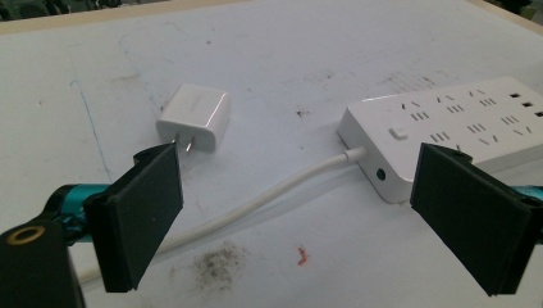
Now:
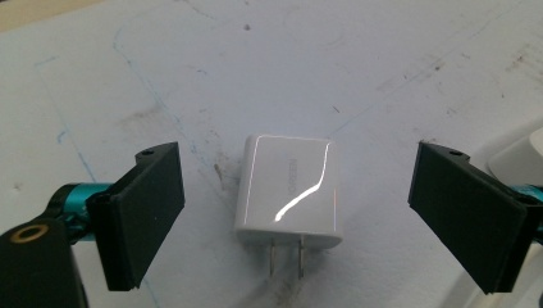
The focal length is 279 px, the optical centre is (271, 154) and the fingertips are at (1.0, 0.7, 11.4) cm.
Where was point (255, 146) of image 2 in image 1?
[180, 88]
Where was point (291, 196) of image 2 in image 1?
[190, 112]
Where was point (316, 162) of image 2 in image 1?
[213, 100]
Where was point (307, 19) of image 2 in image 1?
[251, 42]
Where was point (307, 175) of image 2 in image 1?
[205, 105]
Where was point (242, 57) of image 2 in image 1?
[199, 57]
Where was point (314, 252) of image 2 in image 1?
[205, 152]
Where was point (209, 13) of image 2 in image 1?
[186, 32]
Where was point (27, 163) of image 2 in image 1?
[49, 93]
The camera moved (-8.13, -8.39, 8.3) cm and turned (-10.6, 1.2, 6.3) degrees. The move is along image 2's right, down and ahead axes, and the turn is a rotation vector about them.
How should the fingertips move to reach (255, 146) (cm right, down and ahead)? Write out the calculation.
Same point in image 1: (180, 88)
Lens distortion: small
Corrected for the turn = (180, 88) rotated by (10.6, -1.2, -6.3) degrees = (158, 41)
Parallax in y = 41 - 146 = -105 px
Pixels from centre = 41 - 154 = -113 px
Depth = (focal length * move down - pixels from centre * move ahead) / parallax = (279 * (-8.39) - (-113) * 8.3) / (-105) = (-2340.81 - (-937.9)) / (-105) = -1402.91 / (-105) = 13.4 cm
Right of the camera = (x - centre x) * depth / focal length = (255 - 271) * 13.4 / 279 = -0.8 cm
Down from the camera = (y - centre y) * depth / focal length = (146 - 154) * 13.4 / 279 = -0.4 cm
From the fingertips = (right, down, depth) - fingertips = (-0.8, -0.4, 13.4) - (1.0, 0.7, 11.4) = (-1.8, -1.1, 2.0) cm
Is that point where the fingertips would close? no
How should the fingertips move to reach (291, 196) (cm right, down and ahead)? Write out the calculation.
Same point in image 1: (190, 112)
Lens distortion: small
Corrected for the turn = (190, 112) rotated by (10.6, -1.2, -6.3) degrees = (173, 67)
Parallax in y = 67 - 196 = -129 px
Pixels from centre = 67 - 154 = -87 px
Depth = (focal length * move down - pixels from centre * move ahead) / parallax = (279 * (-8.39) - (-87) * 8.3) / (-129) = (-2340.81 - (-722.1)) / (-129) = -1618.71 / (-129) = 12.5 cm
Right of the camera = (x - centre x) * depth / focal length = (291 - 271) * 12.5 / 279 = 0.9 cm
Down from the camera = (y - centre y) * depth / focal length = (196 - 154) * 12.5 / 279 = 1.9 cm
From the fingertips = (right, down, depth) - fingertips = (0.9, 1.9, 12.5) - (1.0, 0.7, 11.4) = (-0.1, 1.2, 1.1) cm
Is that point where the fingertips would close? maybe
